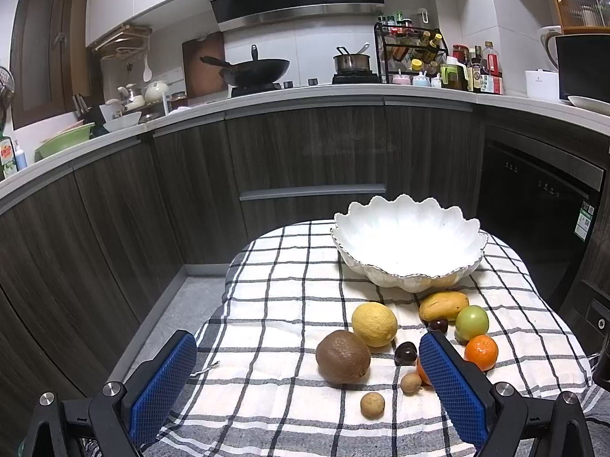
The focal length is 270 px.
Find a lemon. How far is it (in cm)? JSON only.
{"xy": [373, 320], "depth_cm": 31.0}
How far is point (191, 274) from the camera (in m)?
1.33
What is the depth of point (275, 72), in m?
1.00
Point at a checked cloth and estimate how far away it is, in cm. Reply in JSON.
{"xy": [258, 443], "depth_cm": 22.6}
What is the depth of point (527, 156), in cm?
56.4
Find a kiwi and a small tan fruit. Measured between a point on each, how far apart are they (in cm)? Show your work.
Kiwi: at (341, 354), depth ≈ 27.3 cm
Small tan fruit: at (373, 402), depth ≈ 24.1 cm
Difference in the image plane ≈ 5.3 cm
Depth difference = 27.3 - 24.1 = 3.2 cm
Straight-line distance = √(difference in the image plane² + depth difference²) = √(5.3² + 3.2²) = 6.2 cm
